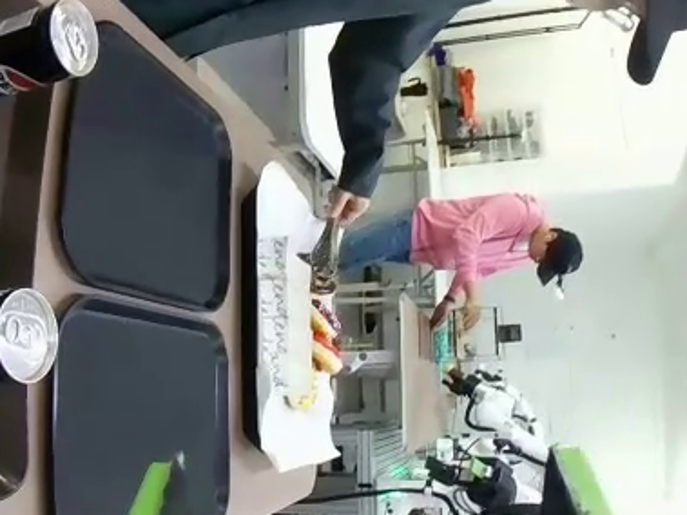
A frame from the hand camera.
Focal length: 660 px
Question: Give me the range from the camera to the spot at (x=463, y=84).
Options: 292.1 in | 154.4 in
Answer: 154.4 in

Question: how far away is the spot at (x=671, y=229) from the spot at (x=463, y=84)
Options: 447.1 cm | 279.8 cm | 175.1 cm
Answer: 175.1 cm

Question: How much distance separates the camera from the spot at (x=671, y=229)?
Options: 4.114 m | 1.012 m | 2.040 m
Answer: 4.114 m

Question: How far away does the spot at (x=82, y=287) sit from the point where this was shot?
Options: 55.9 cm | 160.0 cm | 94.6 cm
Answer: 55.9 cm

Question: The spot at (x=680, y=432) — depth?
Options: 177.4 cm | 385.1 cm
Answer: 385.1 cm

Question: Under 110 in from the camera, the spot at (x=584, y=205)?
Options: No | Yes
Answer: No

